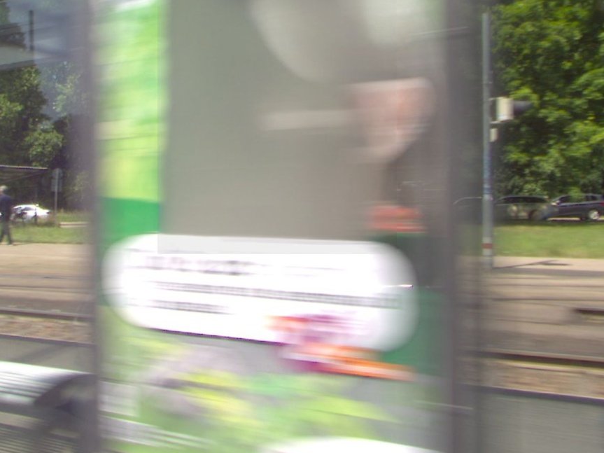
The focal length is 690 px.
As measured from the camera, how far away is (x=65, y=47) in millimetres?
4459

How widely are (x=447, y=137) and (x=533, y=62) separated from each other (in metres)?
34.2

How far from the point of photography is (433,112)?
2114mm

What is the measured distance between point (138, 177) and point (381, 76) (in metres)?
0.93

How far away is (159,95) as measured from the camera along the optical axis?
8.05 feet

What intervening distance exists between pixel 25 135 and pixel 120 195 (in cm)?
6110

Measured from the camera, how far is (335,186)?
227 cm

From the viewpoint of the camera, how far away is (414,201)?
2155 millimetres

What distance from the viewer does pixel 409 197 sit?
7.05 ft

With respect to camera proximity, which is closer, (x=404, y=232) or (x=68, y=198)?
(x=404, y=232)

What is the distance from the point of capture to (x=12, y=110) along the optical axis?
2240 inches

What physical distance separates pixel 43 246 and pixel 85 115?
60.8 feet

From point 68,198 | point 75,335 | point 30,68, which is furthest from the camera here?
point 68,198

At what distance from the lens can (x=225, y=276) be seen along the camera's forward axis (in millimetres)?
2351

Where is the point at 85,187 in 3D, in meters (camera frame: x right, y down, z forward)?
(-0.83, -0.14, 2.55)

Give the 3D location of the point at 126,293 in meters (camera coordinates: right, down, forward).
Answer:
(-0.65, 0.24, 2.49)

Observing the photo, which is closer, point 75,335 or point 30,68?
point 30,68

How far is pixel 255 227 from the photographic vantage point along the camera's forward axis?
2.34m

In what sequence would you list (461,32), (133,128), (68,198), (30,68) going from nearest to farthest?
1. (461,32)
2. (133,128)
3. (30,68)
4. (68,198)

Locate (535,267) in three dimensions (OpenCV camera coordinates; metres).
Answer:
(4.29, 0.74, 14.08)

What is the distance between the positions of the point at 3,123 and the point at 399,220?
199 feet

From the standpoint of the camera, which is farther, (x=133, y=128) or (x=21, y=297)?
(x=21, y=297)

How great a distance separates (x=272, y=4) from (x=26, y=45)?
3.03 meters
